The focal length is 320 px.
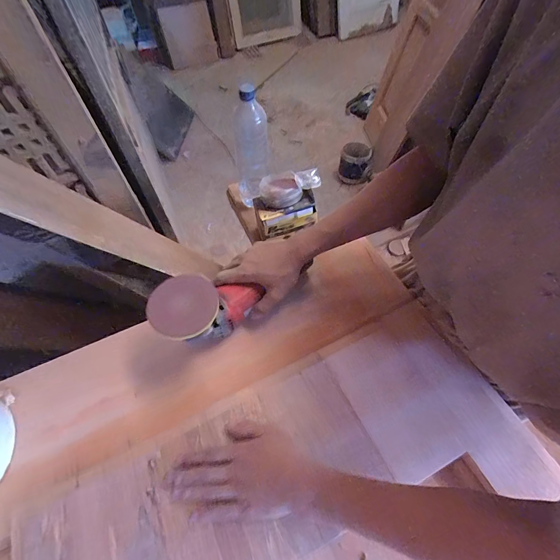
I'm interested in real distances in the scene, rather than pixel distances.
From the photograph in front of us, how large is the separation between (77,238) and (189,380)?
0.380m

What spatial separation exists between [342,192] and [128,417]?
1964 millimetres

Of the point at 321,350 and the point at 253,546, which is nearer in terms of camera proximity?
the point at 253,546

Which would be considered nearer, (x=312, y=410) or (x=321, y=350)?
(x=312, y=410)

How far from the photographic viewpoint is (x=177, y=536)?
0.354 metres

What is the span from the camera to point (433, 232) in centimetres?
36.3

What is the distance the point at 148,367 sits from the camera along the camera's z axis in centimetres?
48.6

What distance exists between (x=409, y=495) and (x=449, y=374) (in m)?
0.189

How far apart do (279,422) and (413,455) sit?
0.566 feet

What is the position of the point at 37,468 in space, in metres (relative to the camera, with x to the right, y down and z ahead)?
(-0.323, 0.251, 0.420)

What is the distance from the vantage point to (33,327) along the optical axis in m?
0.831

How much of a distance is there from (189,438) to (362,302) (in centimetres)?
32.7

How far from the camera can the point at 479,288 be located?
0.322m

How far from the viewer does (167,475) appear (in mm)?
384

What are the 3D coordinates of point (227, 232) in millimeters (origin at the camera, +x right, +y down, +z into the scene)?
(-316, -285, 1894)

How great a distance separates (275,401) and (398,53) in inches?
93.67

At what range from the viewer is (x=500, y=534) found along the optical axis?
234mm

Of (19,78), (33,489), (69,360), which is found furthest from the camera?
(19,78)

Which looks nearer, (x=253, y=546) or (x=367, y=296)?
(x=253, y=546)

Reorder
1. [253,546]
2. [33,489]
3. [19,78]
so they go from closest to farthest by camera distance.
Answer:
[253,546] < [33,489] < [19,78]

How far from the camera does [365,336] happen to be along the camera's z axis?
47.9cm

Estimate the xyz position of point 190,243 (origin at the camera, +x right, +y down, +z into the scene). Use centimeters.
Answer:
(-57.5, -23.8, 202.9)

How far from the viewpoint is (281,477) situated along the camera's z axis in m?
0.369
